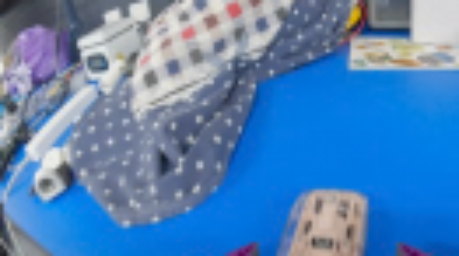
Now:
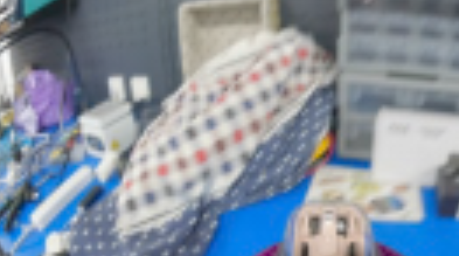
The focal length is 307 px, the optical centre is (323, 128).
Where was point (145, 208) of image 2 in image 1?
[167, 80]
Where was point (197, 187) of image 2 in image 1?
[230, 49]
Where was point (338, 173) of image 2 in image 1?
[375, 40]
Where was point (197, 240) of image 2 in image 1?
[237, 102]
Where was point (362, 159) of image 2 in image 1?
[396, 28]
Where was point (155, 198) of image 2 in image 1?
[180, 67]
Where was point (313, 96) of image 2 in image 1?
out of view
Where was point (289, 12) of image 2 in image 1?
out of view
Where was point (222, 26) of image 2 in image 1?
out of view
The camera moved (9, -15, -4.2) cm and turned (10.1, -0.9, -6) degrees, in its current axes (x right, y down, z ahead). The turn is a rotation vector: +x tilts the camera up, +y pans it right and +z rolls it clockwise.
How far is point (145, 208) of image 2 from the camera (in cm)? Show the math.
Same point in image 1: (167, 80)
Lens distortion: too large to triangulate
Depth by eye: about 42.7 cm
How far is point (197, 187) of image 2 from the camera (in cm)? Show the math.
Same point in image 1: (230, 49)
Lens distortion: too large to triangulate
Depth by eye: about 47.6 cm
